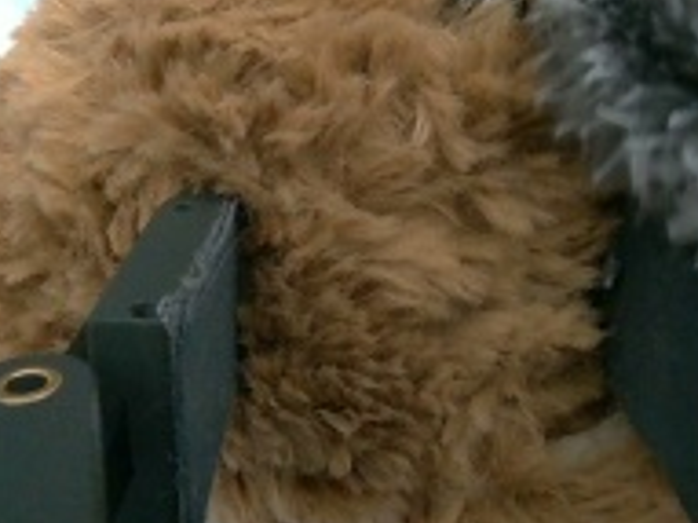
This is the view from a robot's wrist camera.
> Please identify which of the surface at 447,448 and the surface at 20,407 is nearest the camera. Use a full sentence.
For the surface at 447,448 versus the surface at 20,407, closer to the camera is the surface at 20,407.
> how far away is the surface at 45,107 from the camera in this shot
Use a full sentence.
The distance from the camera to the surface at 45,107 comes out to 95 millimeters.
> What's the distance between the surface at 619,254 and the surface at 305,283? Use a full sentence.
Measured in 3D, the distance from the surface at 619,254 to the surface at 305,283 is 35 millimeters.
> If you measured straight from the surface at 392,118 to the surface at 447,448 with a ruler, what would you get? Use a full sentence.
As the crow flies, the surface at 392,118 to the surface at 447,448 is 38 millimeters.
